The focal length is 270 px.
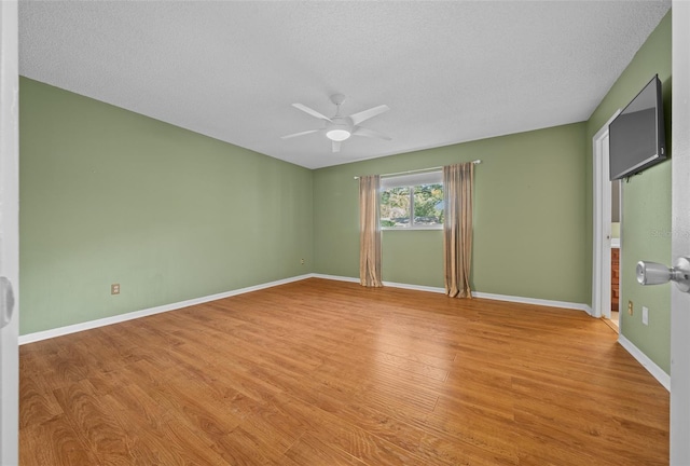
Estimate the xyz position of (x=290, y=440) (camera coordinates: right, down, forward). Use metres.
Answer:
(-0.27, 1.04, 1.33)

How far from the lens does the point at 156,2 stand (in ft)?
5.54

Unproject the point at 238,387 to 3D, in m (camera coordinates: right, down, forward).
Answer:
(-0.70, 1.02, 1.76)

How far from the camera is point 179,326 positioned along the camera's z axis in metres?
2.87

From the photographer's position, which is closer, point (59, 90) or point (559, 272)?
point (59, 90)

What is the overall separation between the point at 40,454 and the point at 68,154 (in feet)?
8.87

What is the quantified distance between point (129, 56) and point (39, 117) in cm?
123

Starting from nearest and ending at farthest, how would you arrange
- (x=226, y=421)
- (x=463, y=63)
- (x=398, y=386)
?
(x=226, y=421) → (x=398, y=386) → (x=463, y=63)

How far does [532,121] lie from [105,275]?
17.7ft

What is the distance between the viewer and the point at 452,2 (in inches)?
66.1

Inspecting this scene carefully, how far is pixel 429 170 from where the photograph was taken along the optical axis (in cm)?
452

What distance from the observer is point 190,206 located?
3693 millimetres

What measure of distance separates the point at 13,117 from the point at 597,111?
14.4ft

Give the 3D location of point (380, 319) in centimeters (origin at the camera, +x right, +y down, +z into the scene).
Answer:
(40, 100, 307)

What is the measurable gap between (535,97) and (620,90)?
2.12ft

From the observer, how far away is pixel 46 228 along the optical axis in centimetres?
256

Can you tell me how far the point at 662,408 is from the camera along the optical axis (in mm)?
1509

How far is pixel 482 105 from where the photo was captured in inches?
118

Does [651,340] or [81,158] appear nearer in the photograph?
[651,340]

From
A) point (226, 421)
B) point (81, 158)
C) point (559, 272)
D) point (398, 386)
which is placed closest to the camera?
point (226, 421)

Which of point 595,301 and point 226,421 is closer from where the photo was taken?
point 226,421

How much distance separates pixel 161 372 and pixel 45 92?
287 centimetres

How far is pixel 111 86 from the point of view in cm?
261
